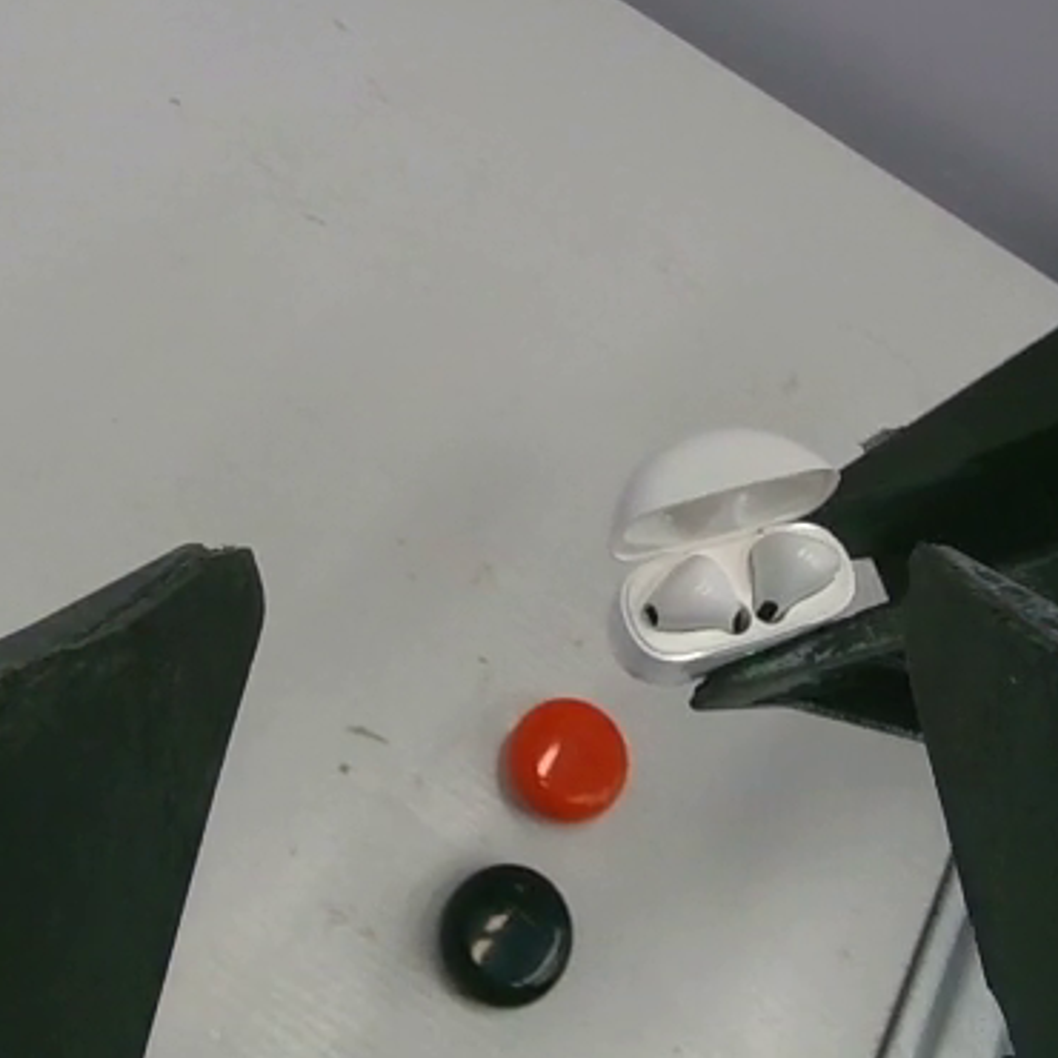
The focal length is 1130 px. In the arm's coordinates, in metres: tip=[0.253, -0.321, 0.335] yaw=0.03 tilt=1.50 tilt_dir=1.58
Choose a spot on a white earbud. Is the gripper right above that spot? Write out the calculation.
White earbud: at (693, 601)
Going straight down, the gripper lands at: (343, 974)
Gap right in the picture ≈ 0.035 m
Gap up in the picture ≈ 0.023 m
Picture right, in the arm's axes = (cos(yaw), sin(yaw)) = (cos(0.03), sin(0.03)) = (1.000, 0.030)
Picture up, in the arm's axes = (-sin(yaw), cos(yaw)) = (-0.030, 1.000)
Move = gap right × picture right + gap up × picture up = 0.035 × (1.000, 0.030) + 0.023 × (-0.030, 1.000) = (0.034, 0.024) m
Target = tip + move = (0.253, -0.321) + (0.034, 0.024) = (0.287, -0.297) m
Length of the move = √(0.034² + 0.024²) = 0.042 m
Lined up (within 0.02 m)? 0.042 ≥ 0.02, so no
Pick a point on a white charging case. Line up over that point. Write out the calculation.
White charging case: at (730, 487)
Going straight down, the gripper lands at: (343, 974)
Gap right in the picture ≈ 0.038 m
Gap up in the picture ≈ 0.040 m
Picture right, in the arm's axes = (cos(yaw), sin(yaw)) = (cos(0.03), sin(0.03)) = (1.000, 0.030)
Picture up, in the arm's axes = (-sin(yaw), cos(yaw)) = (-0.030, 1.000)
Move = gap right × picture right + gap up × picture up = 0.038 × (1.000, 0.030) + 0.040 × (-0.030, 1.000) = (0.037, 0.041) m
Target = tip + move = (0.253, -0.321) + (0.037, 0.041) = (0.290, -0.280) m
Length of the move = √(0.037² + 0.041²) = 0.055 m
Lined up before the move (within 0.02 m)? 0.055 ≥ 0.02, so no
